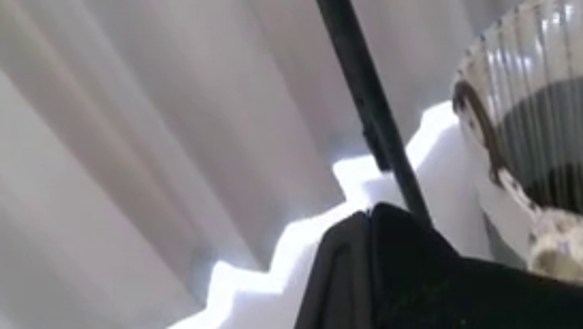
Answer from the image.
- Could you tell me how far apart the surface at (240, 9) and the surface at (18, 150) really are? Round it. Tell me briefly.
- 0.4 m
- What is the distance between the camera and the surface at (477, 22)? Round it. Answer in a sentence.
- The surface at (477, 22) sits about 1.6 m away.
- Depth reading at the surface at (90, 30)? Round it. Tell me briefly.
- Estimated at 1.2 m.
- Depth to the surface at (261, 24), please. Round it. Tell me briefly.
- Around 1.3 m.
